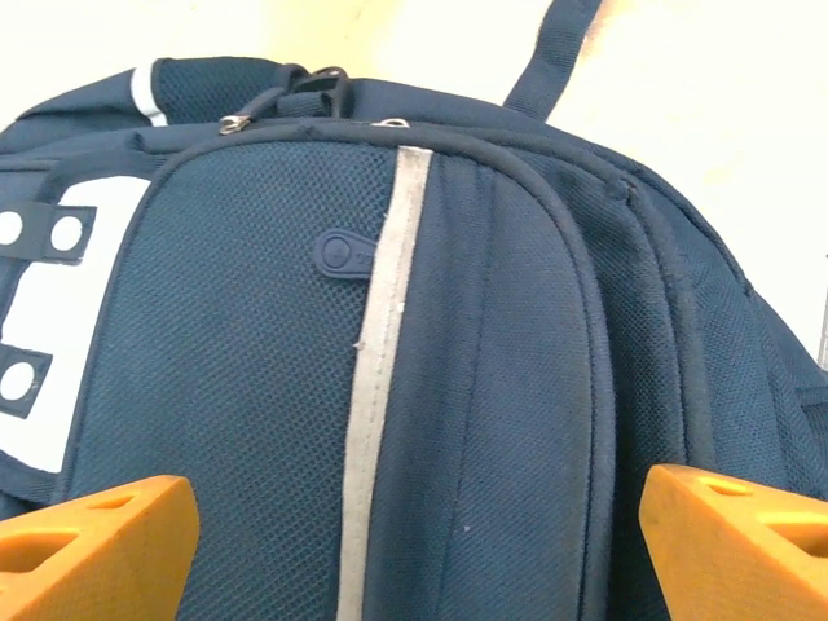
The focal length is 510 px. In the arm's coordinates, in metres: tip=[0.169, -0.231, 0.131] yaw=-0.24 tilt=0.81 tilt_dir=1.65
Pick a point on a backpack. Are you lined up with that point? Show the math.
Backpack: pixel (516, 388)
Spot straight below the gripper: (445, 494)
Error right in the picture: about 0.016 m
Error up in the picture: about 0.022 m
Picture right, in the arm's axes = (cos(yaw), sin(yaw)) = (cos(-0.24), sin(-0.24)) = (0.971, -0.238)
Picture up, in the arm's axes = (-sin(yaw), cos(yaw)) = (0.238, 0.971)
Move = error right * picture right + error up * picture up = 0.016 * (0.971, -0.238) + 0.022 * (0.238, 0.971) = (0.021, 0.018) m
New position = tip + move = (0.169, -0.231) + (0.021, 0.018) = (0.190, -0.213) m
Length of the move = sqrt(0.021^2 + 0.018^2) = 0.028 m
Lined up (within 0.02 m)? 0.028 >= 0.02, so no
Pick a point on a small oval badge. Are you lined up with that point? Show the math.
Small oval badge: pixel (340, 252)
Spot straight below the gripper: (445, 494)
Error right in the picture: about -0.020 m
Error up in the picture: about 0.054 m
Picture right, in the arm's axes = (cos(yaw), sin(yaw)) = (cos(-0.24), sin(-0.24)) = (0.971, -0.238)
Picture up, in the arm's axes = (-sin(yaw), cos(yaw)) = (0.238, 0.971)
Move = error right * picture right + error up * picture up = -0.020 * (0.971, -0.238) + 0.054 * (0.238, 0.971) = (-0.007, 0.057) m
New position = tip + move = (0.169, -0.231) + (-0.007, 0.057) = (0.162, -0.174) m
Length of the move = sqrt((-0.007)^2 + 0.057^2) = 0.057 m
Lined up (within 0.02 m)? 0.057 >= 0.02, so no
